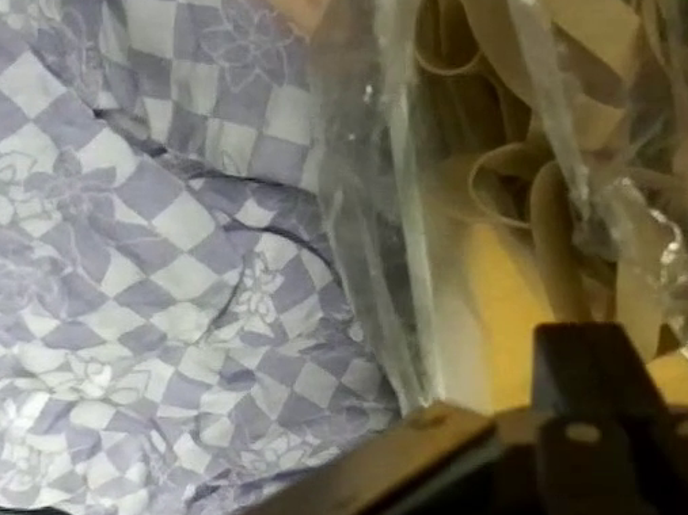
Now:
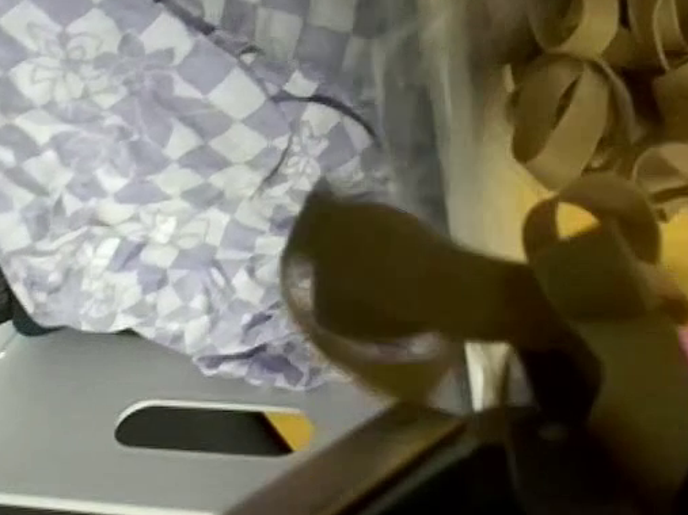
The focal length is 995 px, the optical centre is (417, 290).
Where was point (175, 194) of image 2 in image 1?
[112, 338]
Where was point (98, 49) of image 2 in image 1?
[30, 169]
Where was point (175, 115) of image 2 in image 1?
[114, 244]
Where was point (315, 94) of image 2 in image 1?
[270, 224]
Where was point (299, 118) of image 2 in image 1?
[252, 249]
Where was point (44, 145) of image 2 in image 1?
out of view
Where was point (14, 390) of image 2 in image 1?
out of view
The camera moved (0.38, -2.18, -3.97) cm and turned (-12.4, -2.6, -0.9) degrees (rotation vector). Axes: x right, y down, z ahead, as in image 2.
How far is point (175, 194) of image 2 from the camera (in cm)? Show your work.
In image 1: (112, 338)
Lens distortion: small
Without the rotation = (112, 338) rotated by (12.4, 2.6, 0.9) degrees = (158, 117)
Shift in y = 117 - 194 = -77 px
Pixels from centre = 117 - 290 = -173 px
Depth = (focal length × move down - pixels from centre × move ahead) / shift = (995 × (-2.18) - (-173) × (-3.97)) / (-77) = (-2169.1 - 686.81) / (-77) = -2855.91 / (-77) = 37.1 cm
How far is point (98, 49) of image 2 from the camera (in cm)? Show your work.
In image 1: (30, 169)
Lens distortion: small
Without the rotation = (30, 169) rotated by (12.4, 2.6, 0.9) degrees = (66, -61)
Shift in y = -61 - 49 = -110 px
Pixels from centre = -61 - 290 = -351 px
Depth = (focal length × move down - pixels from centre × move ahead) / shift = (995 × (-2.18) - (-351) × (-3.97)) / (-110) = (-2169.1 - 1393.47) / (-110) = -3562.57 / (-110) = 32.4 cm
